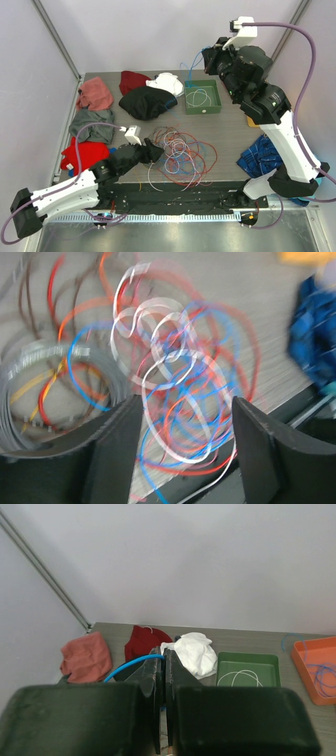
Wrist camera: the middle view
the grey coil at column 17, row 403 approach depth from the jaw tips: 3.4cm
